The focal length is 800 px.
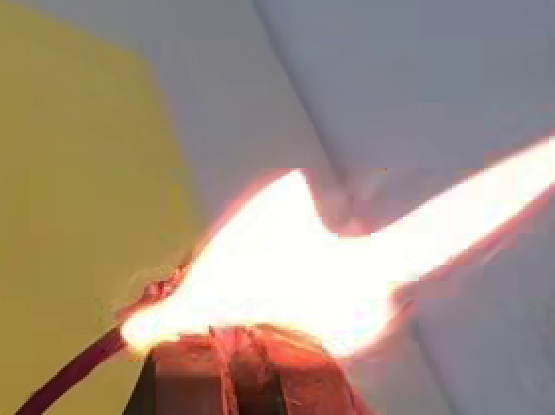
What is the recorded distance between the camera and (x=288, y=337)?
0.083 meters

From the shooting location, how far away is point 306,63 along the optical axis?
0.803 meters

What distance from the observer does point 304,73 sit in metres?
0.801

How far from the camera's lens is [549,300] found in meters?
0.626

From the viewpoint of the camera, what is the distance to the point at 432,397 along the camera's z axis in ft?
2.094
